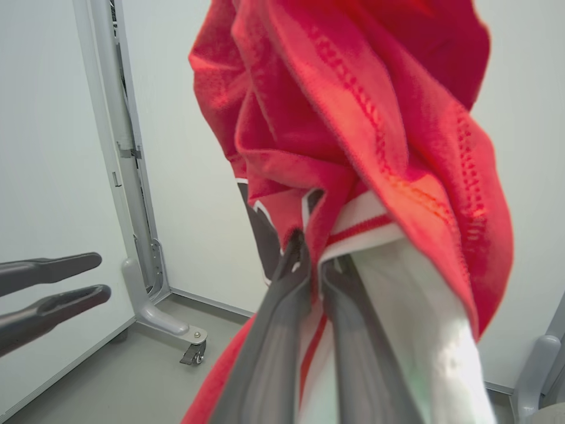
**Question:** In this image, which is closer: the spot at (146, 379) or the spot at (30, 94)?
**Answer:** the spot at (30, 94)

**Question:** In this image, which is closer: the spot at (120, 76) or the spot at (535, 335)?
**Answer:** the spot at (535, 335)

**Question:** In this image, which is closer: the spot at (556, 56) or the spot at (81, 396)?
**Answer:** the spot at (556, 56)

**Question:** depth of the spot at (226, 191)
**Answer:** 29 in

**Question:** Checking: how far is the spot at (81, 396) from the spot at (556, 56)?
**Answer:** 45 in

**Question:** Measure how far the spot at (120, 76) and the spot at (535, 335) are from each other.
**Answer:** 42 in

